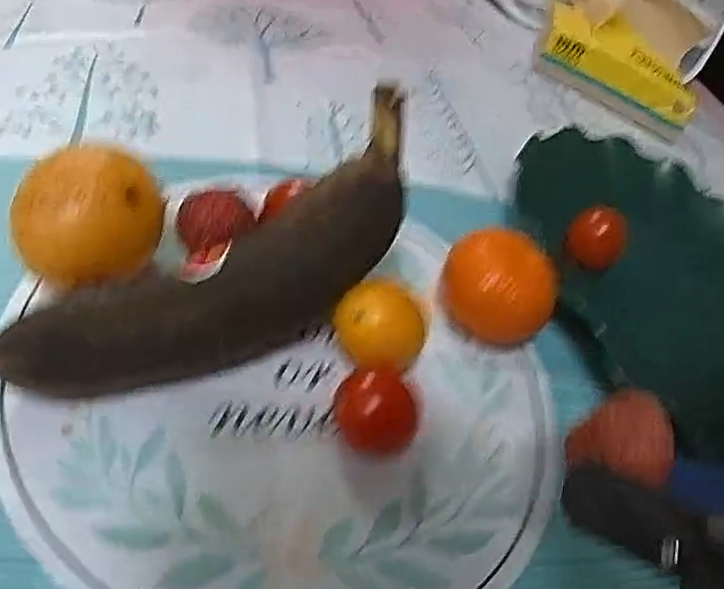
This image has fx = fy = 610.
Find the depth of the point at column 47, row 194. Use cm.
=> 17.0
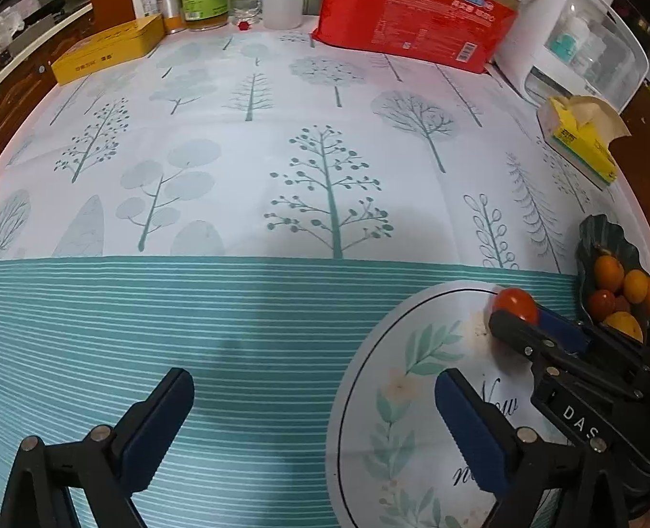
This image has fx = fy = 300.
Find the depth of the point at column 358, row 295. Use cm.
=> 16.8
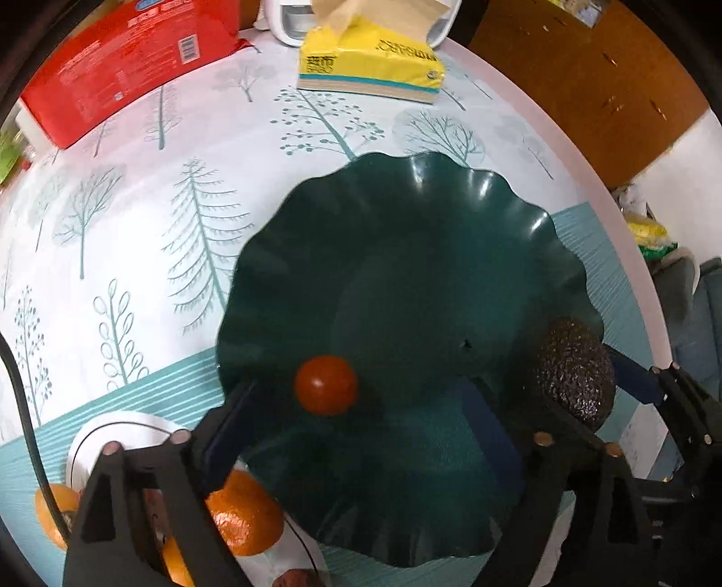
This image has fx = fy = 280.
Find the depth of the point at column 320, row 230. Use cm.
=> 14.2
